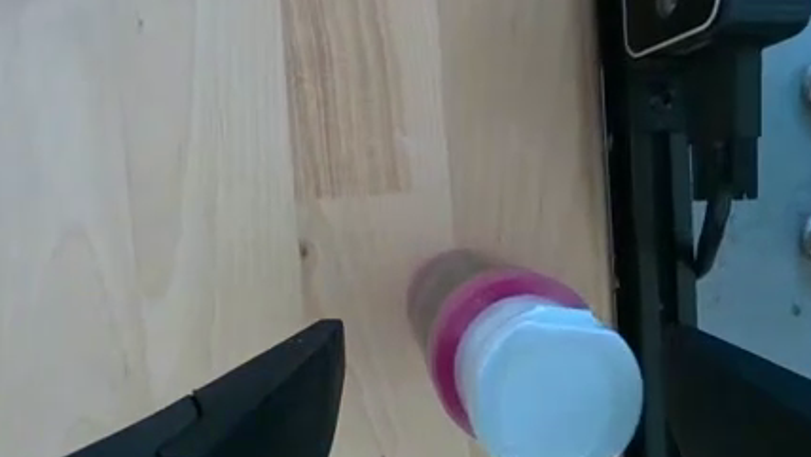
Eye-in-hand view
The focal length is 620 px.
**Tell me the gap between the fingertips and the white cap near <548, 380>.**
1.8 cm

